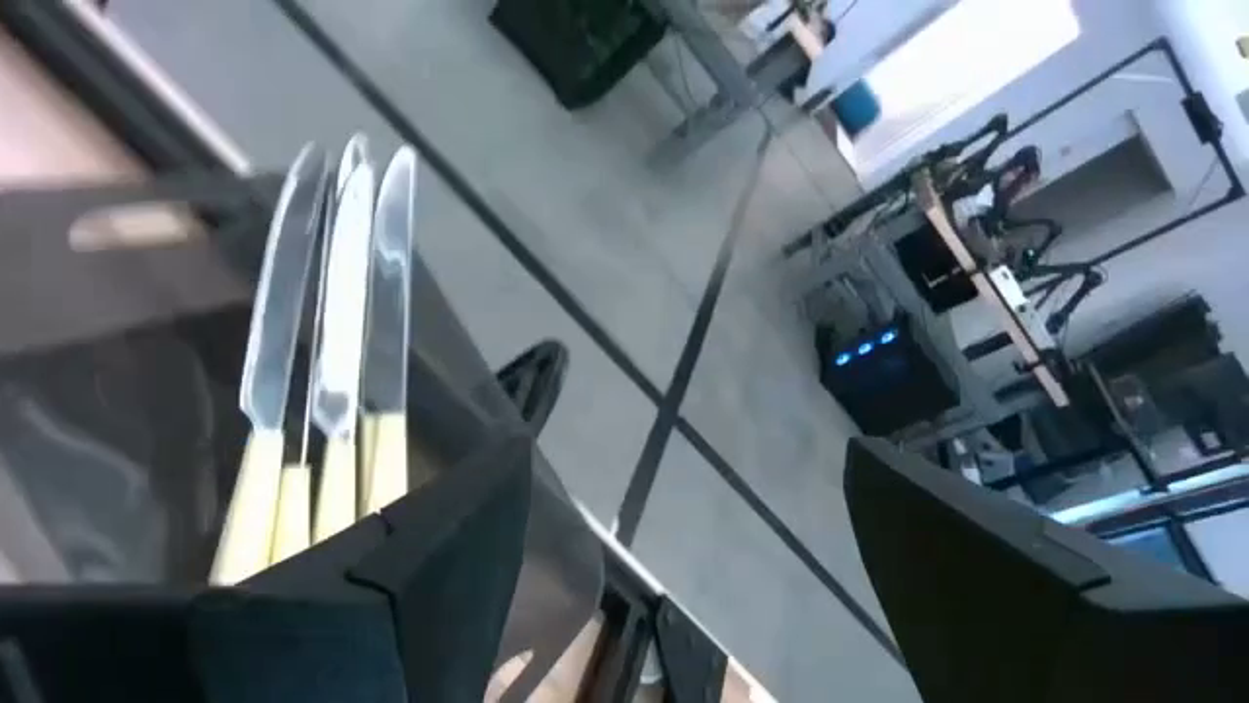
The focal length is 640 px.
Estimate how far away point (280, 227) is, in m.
0.219
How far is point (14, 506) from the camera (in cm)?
19.4
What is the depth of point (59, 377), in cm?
21.7
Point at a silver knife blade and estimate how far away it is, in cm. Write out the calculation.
Location: (336, 381)
Opposite edges: (332, 436), (354, 170)
Size in pixels = √((354 − 332)² + (436 − 170)²) = 267 px
Physical size ≈ 10.1 cm
Depth = focal length × physical size ÷ size in pixels = 640 × 10.1 ÷ 267 = 24.2 cm
